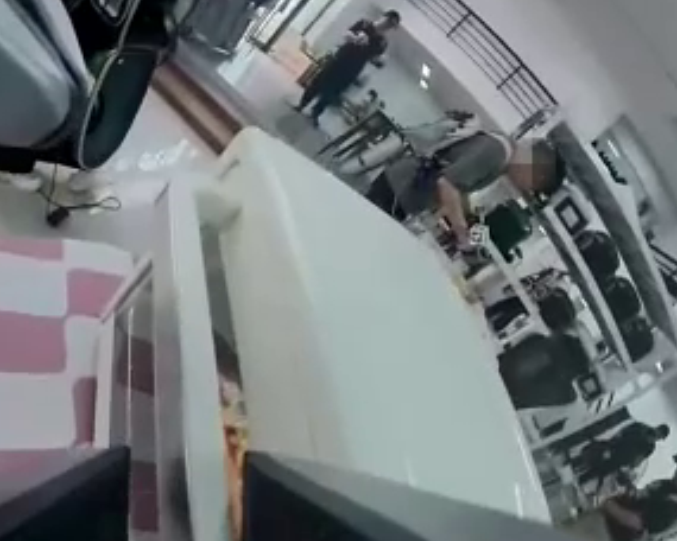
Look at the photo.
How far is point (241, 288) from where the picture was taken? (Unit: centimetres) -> It's roughly 16.1 centimetres from the lens.
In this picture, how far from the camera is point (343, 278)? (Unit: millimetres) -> Estimated at 172 millimetres.
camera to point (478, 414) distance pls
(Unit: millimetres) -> 208 millimetres or so.
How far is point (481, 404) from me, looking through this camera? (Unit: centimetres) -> 21.7 centimetres, roughly.
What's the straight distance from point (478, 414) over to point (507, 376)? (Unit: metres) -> Best guess: 2.073 metres.
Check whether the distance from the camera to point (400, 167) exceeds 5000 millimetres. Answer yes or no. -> No
